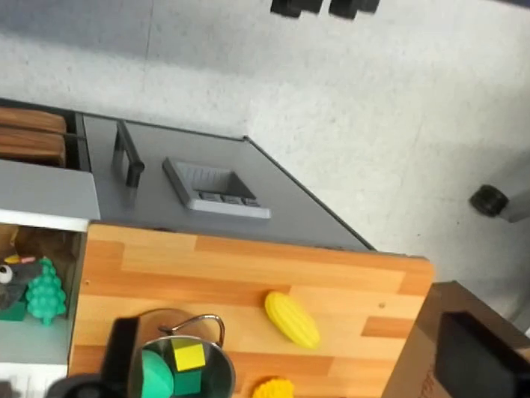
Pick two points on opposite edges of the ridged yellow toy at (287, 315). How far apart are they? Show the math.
Real span ≈ 7.8 cm
Edges: (267, 293), (317, 347)
Span in the image = sqrt((317 - 267)^2 + (347 - 293)^2) = 74 px
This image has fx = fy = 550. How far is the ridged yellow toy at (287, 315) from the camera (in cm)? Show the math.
Depth = focal length * real span / span in the image = 550 * 7.8 / 74 = 58.0 cm
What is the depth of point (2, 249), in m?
0.591
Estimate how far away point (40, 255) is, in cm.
56.8
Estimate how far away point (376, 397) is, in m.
0.707
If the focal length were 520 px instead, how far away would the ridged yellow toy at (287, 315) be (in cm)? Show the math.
Depth = focal length * real span / span in the image = 520 * 7.8 / 74 = 54.8 cm
